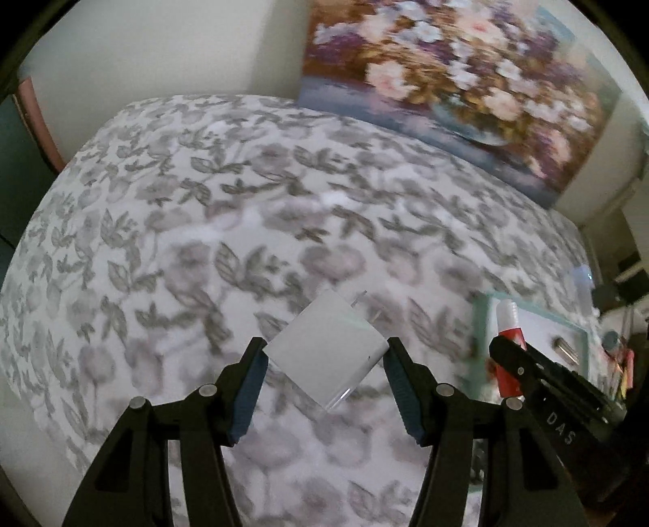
How much is the width of the white charger located at (327,350)? Tell me briefly.
=> I'd estimate 40 millimetres.
Please tell me the depth of the white charger located at (327,350) as seen from the camera. Tell me briefly.
=> 103 millimetres.
